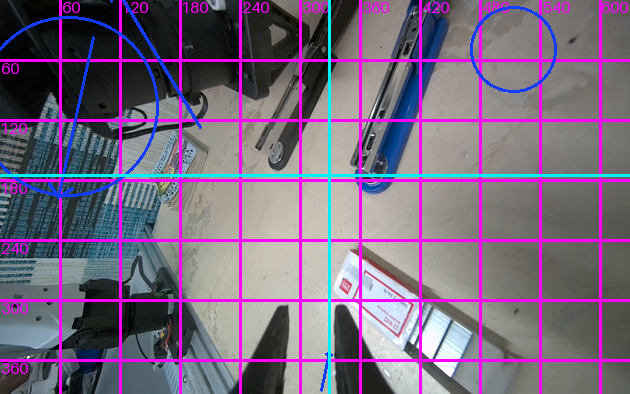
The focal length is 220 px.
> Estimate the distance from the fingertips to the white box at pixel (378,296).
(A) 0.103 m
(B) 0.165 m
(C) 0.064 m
(A)
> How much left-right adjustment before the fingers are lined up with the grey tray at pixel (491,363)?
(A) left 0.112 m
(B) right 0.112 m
(B)
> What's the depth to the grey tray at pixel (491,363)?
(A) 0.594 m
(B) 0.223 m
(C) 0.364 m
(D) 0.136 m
(D)
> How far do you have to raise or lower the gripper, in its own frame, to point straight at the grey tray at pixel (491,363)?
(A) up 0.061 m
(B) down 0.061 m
(B)
